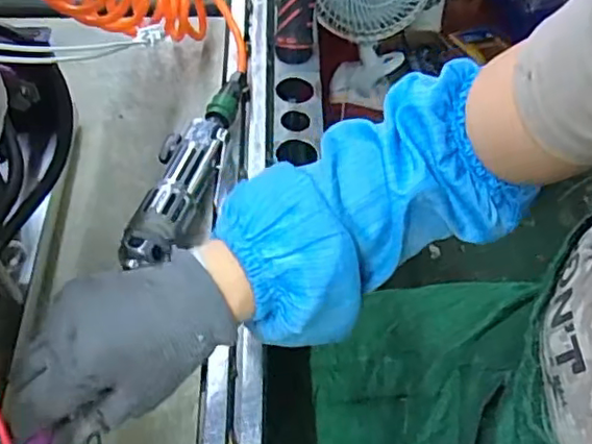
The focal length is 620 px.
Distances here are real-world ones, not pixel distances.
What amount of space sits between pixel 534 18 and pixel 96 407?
1.197 m

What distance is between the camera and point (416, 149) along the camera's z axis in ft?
1.198

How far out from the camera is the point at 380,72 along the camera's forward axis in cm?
109.2

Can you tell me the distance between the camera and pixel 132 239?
0.464 meters

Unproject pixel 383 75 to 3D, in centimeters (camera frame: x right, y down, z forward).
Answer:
(15.2, -25.6, 109.4)

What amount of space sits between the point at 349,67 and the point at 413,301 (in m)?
0.627

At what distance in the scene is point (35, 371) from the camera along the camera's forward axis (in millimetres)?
309

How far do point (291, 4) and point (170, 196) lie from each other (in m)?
0.276

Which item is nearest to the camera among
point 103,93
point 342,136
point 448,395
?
point 342,136

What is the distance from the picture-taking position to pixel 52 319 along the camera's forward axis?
312 mm

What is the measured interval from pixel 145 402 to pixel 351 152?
192 millimetres

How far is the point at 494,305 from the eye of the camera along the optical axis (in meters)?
0.542

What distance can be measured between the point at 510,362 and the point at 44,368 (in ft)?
1.054

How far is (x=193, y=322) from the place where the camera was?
33.2cm

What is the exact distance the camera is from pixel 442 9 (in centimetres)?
120.8

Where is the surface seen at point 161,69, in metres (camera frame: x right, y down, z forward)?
(-0.136, -0.154, 0.623)

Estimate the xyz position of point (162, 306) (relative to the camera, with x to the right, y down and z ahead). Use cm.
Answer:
(-7.1, 4.5, 32.5)

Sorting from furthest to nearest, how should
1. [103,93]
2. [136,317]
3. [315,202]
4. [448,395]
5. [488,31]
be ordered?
1. [488,31]
2. [103,93]
3. [448,395]
4. [315,202]
5. [136,317]

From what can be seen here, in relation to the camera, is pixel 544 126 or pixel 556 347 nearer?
pixel 556 347

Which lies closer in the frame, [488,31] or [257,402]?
[257,402]

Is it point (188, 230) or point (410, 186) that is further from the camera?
point (188, 230)

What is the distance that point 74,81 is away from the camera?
589 mm

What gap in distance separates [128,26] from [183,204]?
0.602 feet
